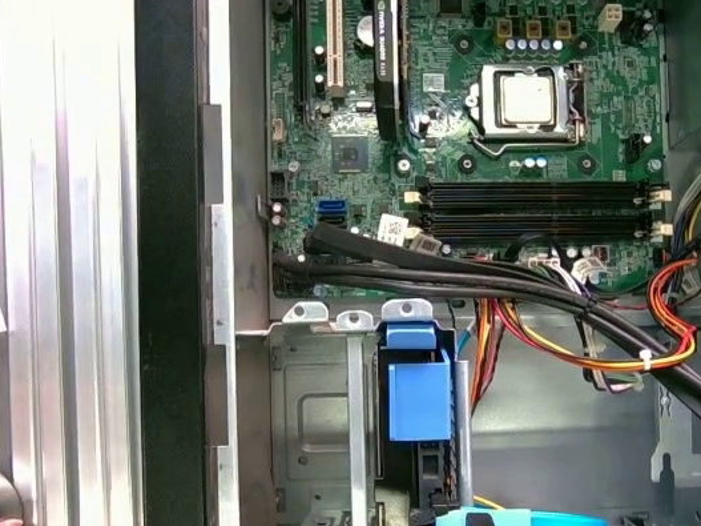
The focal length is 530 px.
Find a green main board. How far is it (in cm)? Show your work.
Pixel: (623, 73)
Edge pixels: (270, 128), (661, 119)
Size in pixels = sqrt((661 - 270)**2 + (128 - 119)**2) = 391 px
Physical size ~ 24.4 cm
Distance = focal length * physical size / size in pixels = 530 * 24.4 / 391 = 33.1 cm
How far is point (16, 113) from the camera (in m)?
0.325
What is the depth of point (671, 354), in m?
0.241
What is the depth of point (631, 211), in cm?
32.7
